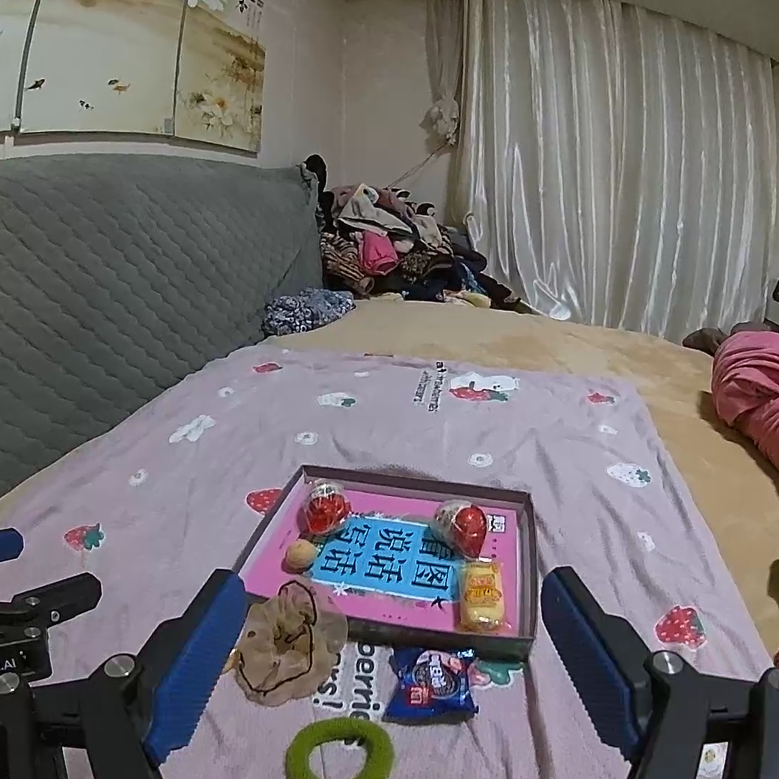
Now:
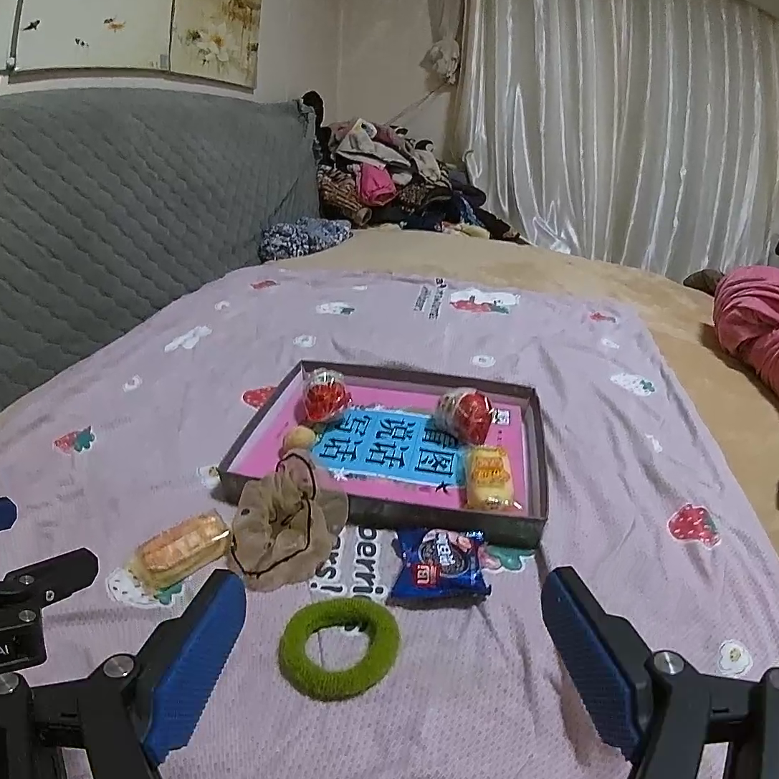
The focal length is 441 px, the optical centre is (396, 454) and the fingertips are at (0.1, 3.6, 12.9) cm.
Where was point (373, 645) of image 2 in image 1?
[370, 759]
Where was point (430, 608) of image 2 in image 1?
[422, 725]
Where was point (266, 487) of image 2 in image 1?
[270, 610]
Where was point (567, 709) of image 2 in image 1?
out of view
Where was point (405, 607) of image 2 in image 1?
[399, 723]
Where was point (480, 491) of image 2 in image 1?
[472, 610]
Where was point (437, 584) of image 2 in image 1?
[429, 704]
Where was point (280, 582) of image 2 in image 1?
[285, 697]
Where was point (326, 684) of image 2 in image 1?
out of view
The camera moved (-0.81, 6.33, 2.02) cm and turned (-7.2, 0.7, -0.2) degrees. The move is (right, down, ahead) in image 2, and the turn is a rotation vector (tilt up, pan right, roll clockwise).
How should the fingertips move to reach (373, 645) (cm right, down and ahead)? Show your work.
Same point in image 1: (370, 759)
Lens distortion: too large to triangulate
Depth by eye ≈ 26.5 cm
Right of the camera ≈ -1.5 cm
Down from the camera ≈ 12.3 cm
Offset = (right, down, depth) - fingertips = (-1.5, 12.3, 26.5) - (0.1, 3.6, 12.9) = (-1.6, 8.7, 13.6) cm
Is that point where the fingertips would close? no
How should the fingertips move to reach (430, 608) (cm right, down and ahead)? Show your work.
Same point in image 1: (422, 725)
Lens distortion: too large to triangulate
Depth by eye ≈ 30.9 cm
Right of the camera ≈ 2.5 cm
Down from the camera ≈ 11.3 cm
Offset = (right, down, depth) - fingertips = (2.5, 11.3, 30.9) - (0.1, 3.6, 12.9) = (2.4, 7.7, 18.0) cm
Is that point where the fingertips would close? no
